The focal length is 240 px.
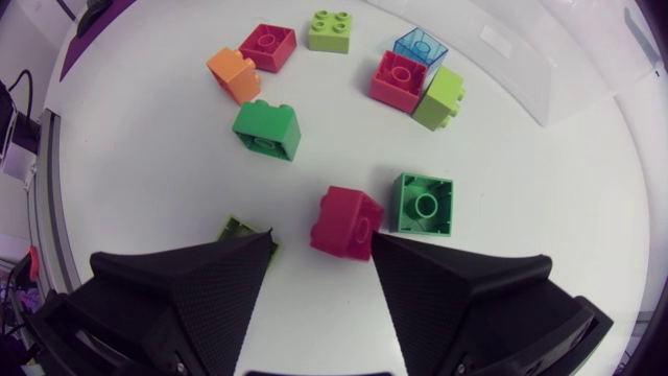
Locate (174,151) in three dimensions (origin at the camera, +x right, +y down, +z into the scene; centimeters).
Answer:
(-11.3, -1.8, 15.3)

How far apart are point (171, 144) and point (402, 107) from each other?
17.2cm

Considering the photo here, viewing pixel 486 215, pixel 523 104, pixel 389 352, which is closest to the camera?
pixel 389 352

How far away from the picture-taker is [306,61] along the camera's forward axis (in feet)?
0.559

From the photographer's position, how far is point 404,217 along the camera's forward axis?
0.431 feet

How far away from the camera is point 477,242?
131 millimetres

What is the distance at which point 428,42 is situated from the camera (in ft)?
0.491

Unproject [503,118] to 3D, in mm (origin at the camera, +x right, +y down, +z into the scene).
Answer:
(152, -49, 155)

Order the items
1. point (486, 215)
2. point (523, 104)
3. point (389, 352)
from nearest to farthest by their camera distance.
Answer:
point (389, 352)
point (486, 215)
point (523, 104)

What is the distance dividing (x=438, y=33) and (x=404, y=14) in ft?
0.129

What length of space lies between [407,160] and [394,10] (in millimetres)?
159

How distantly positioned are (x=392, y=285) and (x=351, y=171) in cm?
7.6

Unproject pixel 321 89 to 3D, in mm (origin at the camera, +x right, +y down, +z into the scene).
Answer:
(-2, -62, 163)

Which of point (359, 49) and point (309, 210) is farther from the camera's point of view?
point (359, 49)

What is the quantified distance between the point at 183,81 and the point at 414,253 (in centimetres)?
21.4

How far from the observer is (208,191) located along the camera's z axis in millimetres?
145

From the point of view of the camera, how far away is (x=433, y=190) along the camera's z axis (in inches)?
5.36

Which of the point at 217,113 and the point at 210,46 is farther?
the point at 210,46

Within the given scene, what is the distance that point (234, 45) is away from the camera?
179 mm

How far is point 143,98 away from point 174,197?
0.115 m

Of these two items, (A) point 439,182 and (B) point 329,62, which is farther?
(B) point 329,62

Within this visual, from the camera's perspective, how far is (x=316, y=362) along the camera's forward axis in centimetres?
11.4

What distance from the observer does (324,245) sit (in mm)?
109
